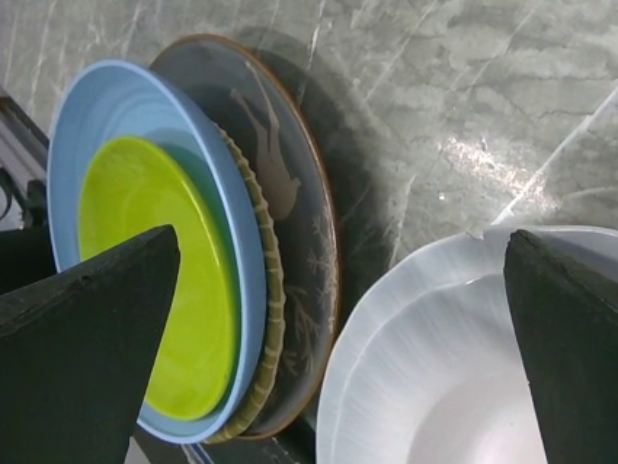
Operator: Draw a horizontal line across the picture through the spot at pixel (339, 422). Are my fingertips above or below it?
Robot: Above.
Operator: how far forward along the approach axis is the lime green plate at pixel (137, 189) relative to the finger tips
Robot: Approx. 0.106 m.
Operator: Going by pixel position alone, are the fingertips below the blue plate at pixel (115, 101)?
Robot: Yes.
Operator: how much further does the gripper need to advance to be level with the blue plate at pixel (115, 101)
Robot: Approx. 0.146 m.
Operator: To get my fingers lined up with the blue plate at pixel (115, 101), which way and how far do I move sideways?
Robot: 0.128 m left.
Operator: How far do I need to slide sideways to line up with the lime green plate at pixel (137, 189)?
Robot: 0.114 m left.
